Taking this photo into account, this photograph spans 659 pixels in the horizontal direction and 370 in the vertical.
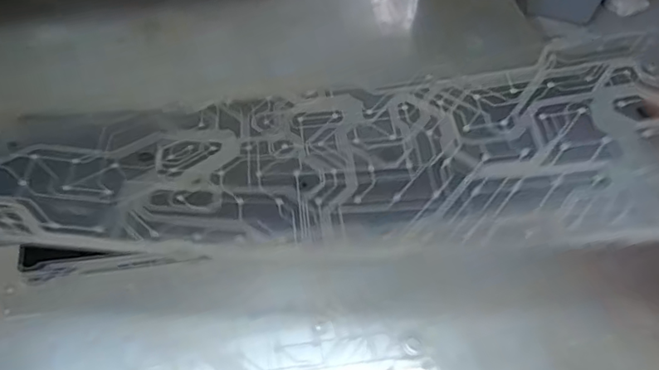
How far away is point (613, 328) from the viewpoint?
1.029 ft

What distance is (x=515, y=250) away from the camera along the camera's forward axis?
0.28 metres

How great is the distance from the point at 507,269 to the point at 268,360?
0.401 ft

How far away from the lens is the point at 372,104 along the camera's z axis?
0.32 meters

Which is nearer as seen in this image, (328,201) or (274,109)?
(328,201)

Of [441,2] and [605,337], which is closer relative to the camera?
[605,337]

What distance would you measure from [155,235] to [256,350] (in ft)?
0.27

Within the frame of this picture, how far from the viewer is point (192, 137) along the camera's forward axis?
30.4cm

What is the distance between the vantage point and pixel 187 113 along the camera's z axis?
1.041 feet

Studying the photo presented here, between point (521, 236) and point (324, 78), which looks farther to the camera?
point (324, 78)

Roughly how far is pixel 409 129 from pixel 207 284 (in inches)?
5.28

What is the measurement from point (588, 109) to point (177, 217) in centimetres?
21.1

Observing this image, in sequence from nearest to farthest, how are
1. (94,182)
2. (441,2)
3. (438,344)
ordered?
(94,182)
(438,344)
(441,2)

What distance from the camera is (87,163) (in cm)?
27.2

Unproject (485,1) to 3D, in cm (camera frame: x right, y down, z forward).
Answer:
(11.6, -13.9, 44.4)

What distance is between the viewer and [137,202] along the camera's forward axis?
262 millimetres

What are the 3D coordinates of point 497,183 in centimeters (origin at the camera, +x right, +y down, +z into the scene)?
(8.0, -0.1, 29.1)

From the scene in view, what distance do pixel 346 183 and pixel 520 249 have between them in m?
0.09

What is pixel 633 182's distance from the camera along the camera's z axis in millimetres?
288

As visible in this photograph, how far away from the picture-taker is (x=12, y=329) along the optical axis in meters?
0.28

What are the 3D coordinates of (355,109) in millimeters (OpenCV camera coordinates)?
(14, -42, 321)

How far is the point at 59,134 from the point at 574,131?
0.854 ft

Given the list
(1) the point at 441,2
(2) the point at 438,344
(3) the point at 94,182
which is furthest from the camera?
(1) the point at 441,2
